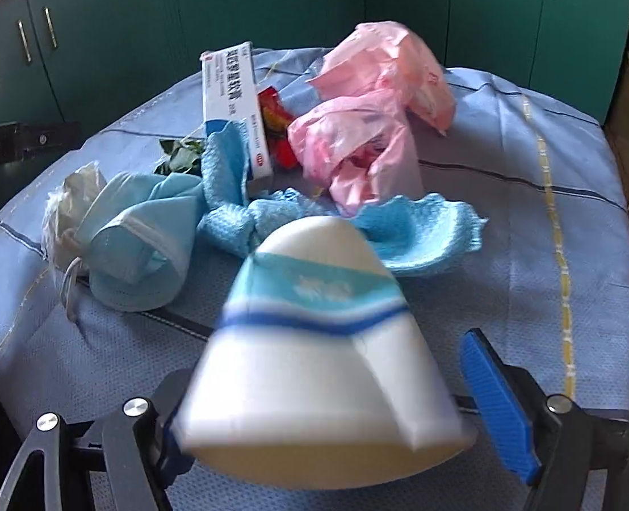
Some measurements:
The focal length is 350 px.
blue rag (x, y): 412,227
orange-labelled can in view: NO
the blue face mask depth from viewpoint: 14 cm
